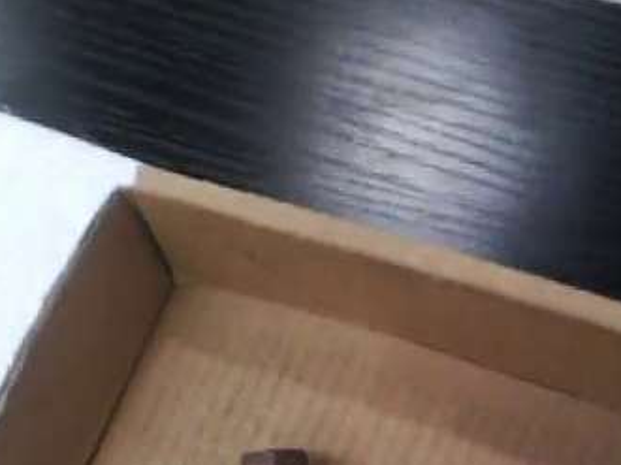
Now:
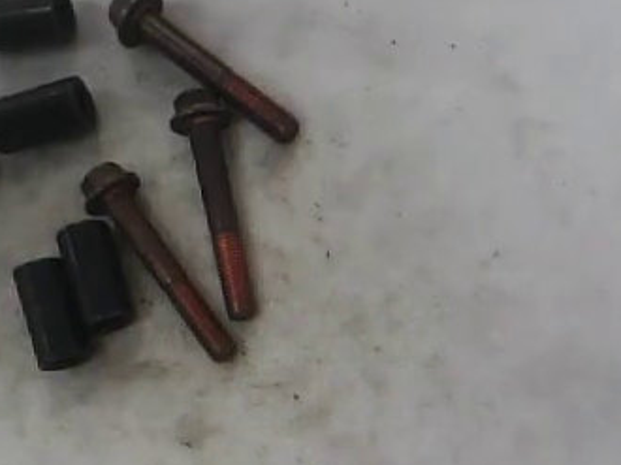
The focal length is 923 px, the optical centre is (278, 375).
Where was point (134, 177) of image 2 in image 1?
out of view
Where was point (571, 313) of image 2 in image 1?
out of view
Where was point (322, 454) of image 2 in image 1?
out of view
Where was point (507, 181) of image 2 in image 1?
out of view
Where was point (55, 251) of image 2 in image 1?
out of view
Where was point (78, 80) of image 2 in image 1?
out of view
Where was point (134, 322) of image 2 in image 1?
out of view
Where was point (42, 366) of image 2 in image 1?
out of view
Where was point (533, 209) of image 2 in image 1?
out of view
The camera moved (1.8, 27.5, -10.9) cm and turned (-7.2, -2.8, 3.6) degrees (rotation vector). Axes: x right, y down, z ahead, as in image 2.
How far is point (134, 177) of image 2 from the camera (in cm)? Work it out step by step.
Match in image 1: out of view, so can't triangulate
Depth by eye ≈ 30.0 cm
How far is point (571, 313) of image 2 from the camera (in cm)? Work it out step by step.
Match in image 1: out of view, so can't triangulate
Depth by eye ≈ 27.2 cm
